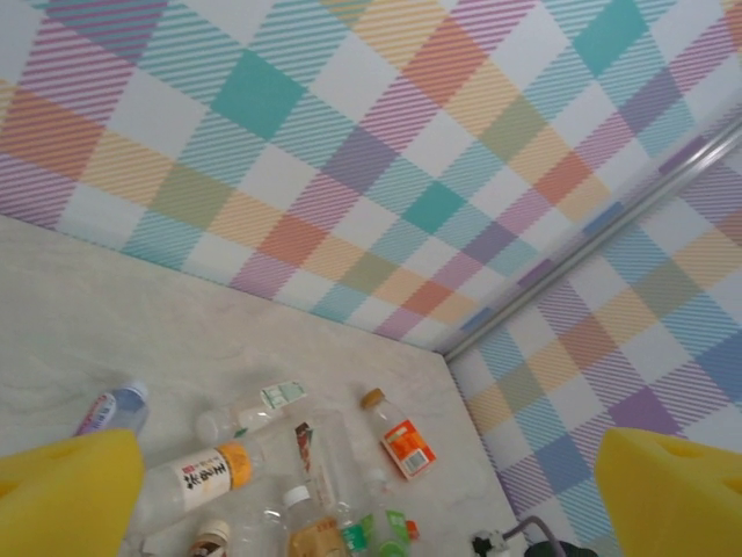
The orange-capped bottle measures 58 mm across.
The estimated depth of the white cap located at <297, 493> from the camera is 532 mm.
Lengthwise, the orange-capped bottle comes in at around 151 mm.
